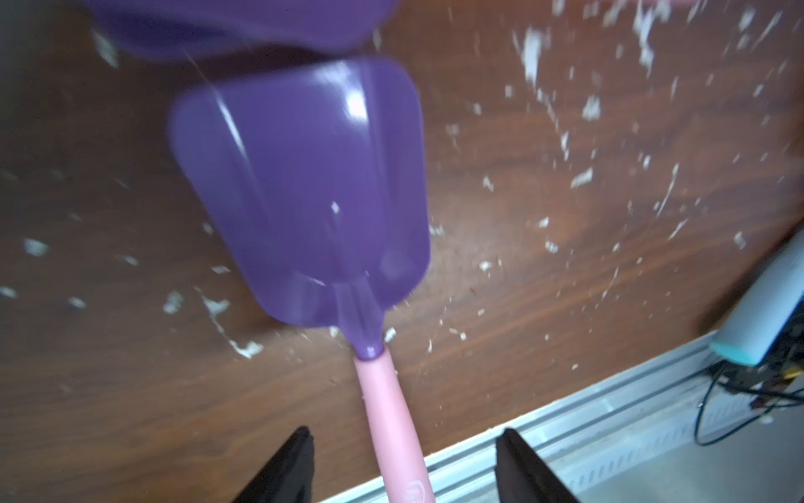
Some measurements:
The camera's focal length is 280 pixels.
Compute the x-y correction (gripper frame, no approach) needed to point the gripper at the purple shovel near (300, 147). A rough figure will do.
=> You'd move 4 cm left and 8 cm up.
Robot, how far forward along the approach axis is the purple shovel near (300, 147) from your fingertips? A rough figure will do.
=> 4 cm more.
